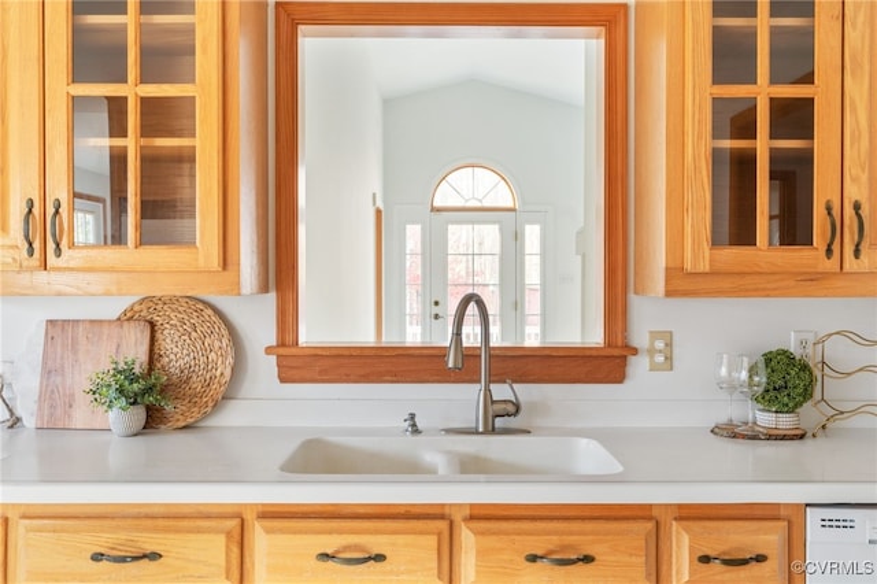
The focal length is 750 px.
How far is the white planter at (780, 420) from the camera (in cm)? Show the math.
Edge pixels: (755, 417), (800, 422)
Real size ~ 11.3 cm
Size in pixels = sqrt((800 - 755)**2 + (422 - 417)**2) = 45 px
Depth = focal length * real size / size in pixels = 750 * 11.3 / 45 = 188.3 cm
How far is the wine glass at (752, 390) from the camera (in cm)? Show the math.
Edge pixels: (754, 359), (752, 436)
Real size ~ 19.5 cm
Size in pixels = sqrt((754 - 752)**2 + (436 - 359)**2) = 77 px
Depth = focal length * real size / size in pixels = 750 * 19.5 / 77 = 189.9 cm
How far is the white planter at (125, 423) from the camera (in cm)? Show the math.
Edge pixels: (108, 419), (146, 419)
Real size ~ 9.6 cm
Size in pixels = 146 - 108 = 38 px
Depth = focal length * real size / size in pixels = 750 * 9.6 / 38 = 189.5 cm
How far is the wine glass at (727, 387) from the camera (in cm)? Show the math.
Edge pixels: (726, 353), (726, 426)
Real size ~ 18.4 cm
Size in pixels = 426 - 353 = 73 px
Depth = focal length * real size / size in pixels = 750 * 18.4 / 73 = 189.0 cm
